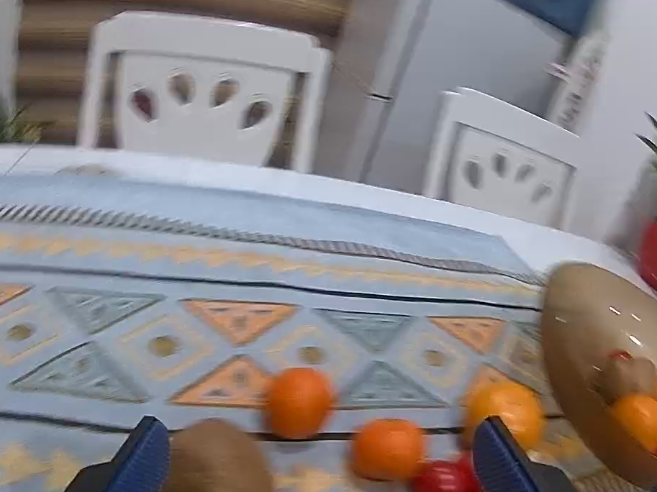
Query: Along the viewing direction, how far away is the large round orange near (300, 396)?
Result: about 240mm
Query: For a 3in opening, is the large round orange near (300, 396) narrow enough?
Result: yes
